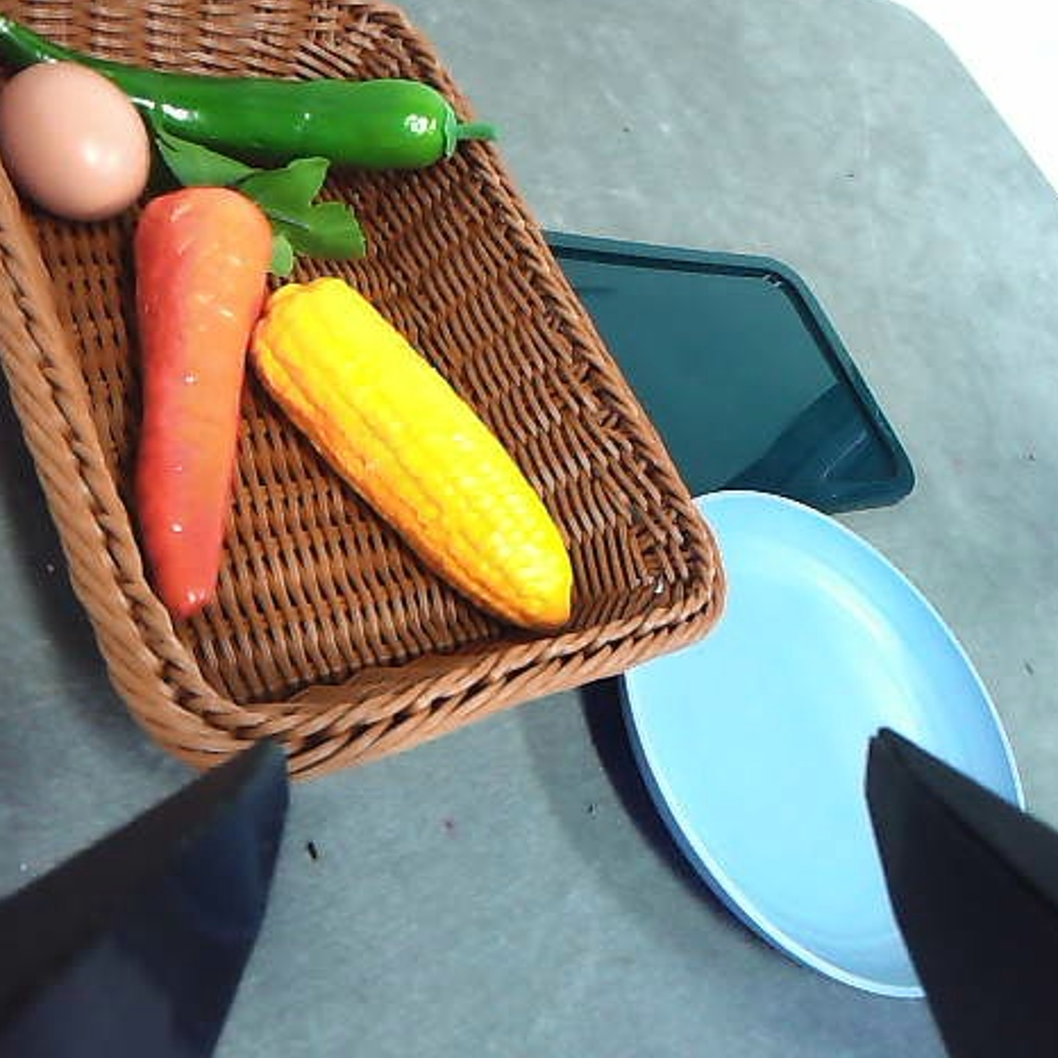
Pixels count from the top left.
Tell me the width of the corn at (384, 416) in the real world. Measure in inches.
1.7 inches
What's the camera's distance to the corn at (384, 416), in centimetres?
31.7 centimetres
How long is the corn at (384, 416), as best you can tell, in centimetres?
13.7 centimetres
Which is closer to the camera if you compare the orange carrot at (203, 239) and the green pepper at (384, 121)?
the orange carrot
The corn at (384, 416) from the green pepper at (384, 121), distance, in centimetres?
13.0 centimetres
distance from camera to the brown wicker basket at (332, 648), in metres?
0.311 metres
